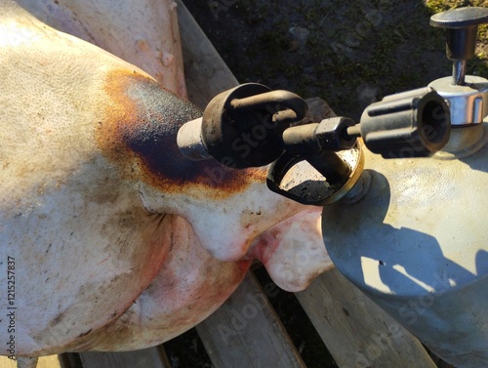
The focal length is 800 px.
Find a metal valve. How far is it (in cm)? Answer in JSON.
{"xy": [311, 143], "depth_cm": 43.4}
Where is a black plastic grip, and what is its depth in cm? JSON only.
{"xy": [407, 124], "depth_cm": 39.9}
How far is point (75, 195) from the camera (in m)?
0.599
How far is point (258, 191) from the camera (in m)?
0.643
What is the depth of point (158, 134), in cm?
63.2
